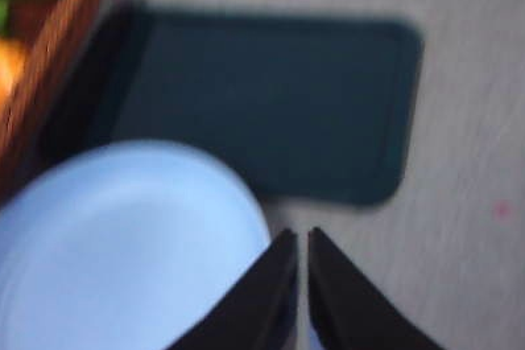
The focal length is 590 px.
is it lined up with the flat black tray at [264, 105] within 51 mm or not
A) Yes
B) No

B

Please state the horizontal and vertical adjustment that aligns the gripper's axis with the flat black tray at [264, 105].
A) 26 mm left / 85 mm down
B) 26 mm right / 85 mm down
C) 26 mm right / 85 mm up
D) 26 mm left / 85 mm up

A

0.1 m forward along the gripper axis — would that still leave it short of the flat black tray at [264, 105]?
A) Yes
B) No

A

